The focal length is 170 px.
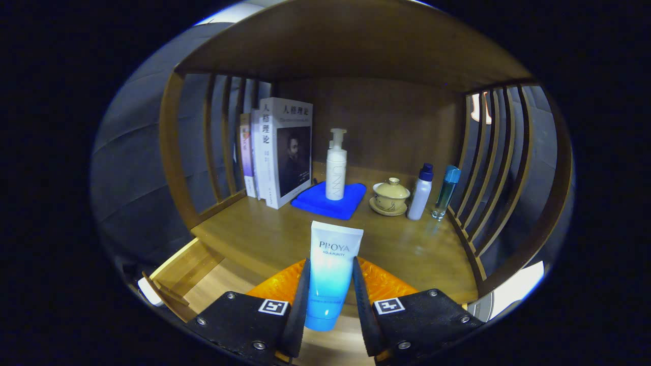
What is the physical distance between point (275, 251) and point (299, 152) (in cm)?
26.6

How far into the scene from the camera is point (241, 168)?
37.4 centimetres

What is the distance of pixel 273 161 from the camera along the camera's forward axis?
0.316 metres

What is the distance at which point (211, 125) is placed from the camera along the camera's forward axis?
10.04 inches

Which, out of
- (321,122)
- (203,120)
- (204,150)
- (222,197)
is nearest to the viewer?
(203,120)

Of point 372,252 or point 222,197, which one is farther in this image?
point 222,197

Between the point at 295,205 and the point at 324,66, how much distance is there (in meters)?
0.374

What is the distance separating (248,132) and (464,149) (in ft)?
1.685

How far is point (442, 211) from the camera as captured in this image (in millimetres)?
328

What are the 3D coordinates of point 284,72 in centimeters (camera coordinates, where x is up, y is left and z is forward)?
(32.9, 11.2, 29.7)

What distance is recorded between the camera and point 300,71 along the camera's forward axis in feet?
0.984

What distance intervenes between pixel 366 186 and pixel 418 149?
0.607ft

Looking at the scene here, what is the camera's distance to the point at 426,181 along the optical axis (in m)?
0.293

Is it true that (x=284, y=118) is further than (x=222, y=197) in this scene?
No

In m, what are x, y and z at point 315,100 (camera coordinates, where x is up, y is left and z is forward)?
(0.277, 0.040, 0.390)

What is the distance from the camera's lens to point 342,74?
32.0 cm

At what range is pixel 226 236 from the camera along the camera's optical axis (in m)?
0.256

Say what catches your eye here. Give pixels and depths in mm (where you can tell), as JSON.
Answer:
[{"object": "blue cloth", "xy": [328, 204], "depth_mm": 355}, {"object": "open drawer", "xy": [188, 274]}, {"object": "pump bottle", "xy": [336, 168], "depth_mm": 359}, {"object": "countertop", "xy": [255, 238], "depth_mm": 264}, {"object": "blue-and-white tube", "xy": [331, 269]}, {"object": "lidded cup", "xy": [390, 195], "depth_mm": 322}]
